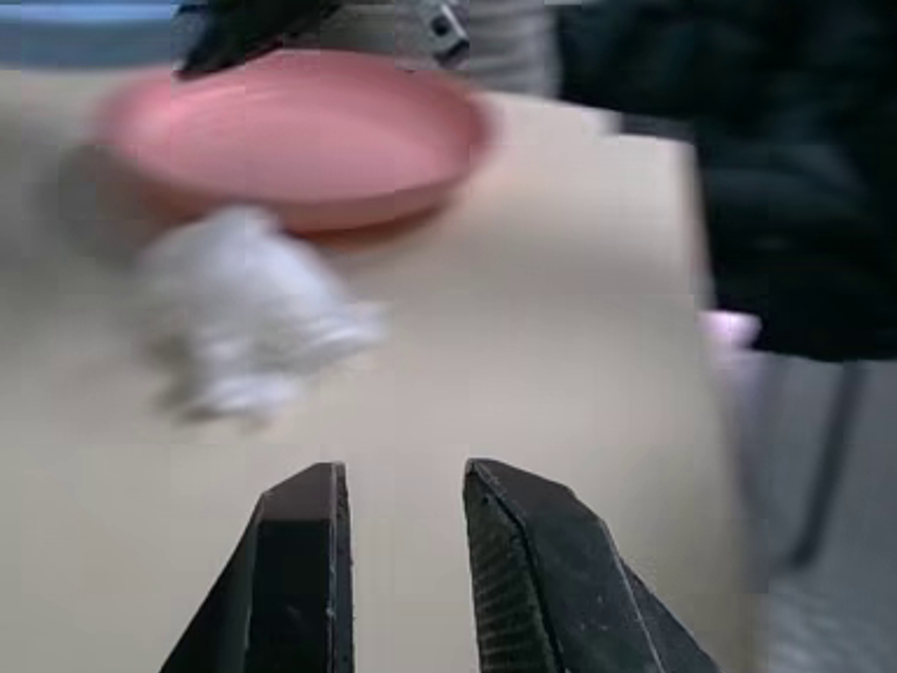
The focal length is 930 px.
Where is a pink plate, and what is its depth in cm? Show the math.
Location: (332, 139)
Endpoints: (101, 143), (489, 143)
Apparent size = 489 - 101 = 388 px
Real size ≈ 18.0 cm
Depth = focal length * real size / apparent size = 930 * 18.0 / 388 = 43.1 cm
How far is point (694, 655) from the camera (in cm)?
6.7
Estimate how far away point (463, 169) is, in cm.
40.8
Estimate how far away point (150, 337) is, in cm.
33.0
